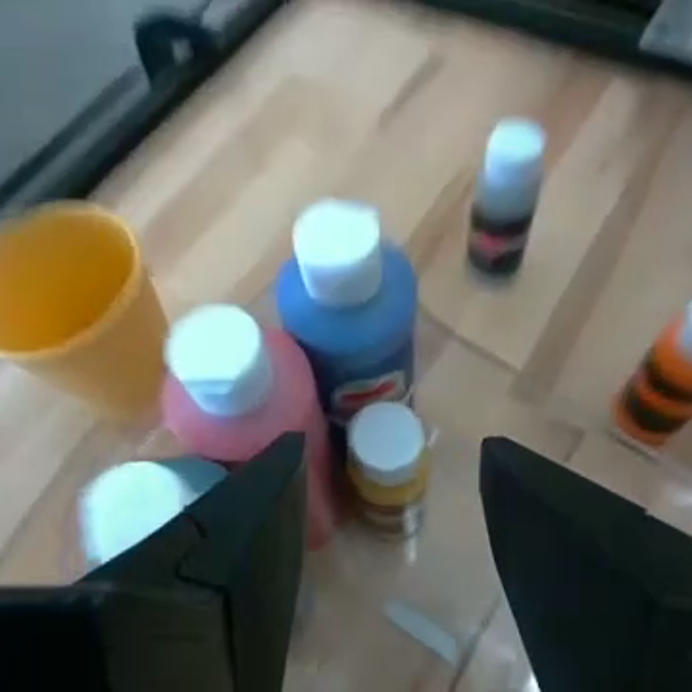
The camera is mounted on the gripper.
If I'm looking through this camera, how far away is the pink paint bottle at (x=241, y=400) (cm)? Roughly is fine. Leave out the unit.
18
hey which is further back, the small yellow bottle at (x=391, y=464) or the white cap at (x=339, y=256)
small yellow bottle
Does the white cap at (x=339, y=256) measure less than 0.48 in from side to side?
no
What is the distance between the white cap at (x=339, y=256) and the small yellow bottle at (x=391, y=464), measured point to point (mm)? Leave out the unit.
79
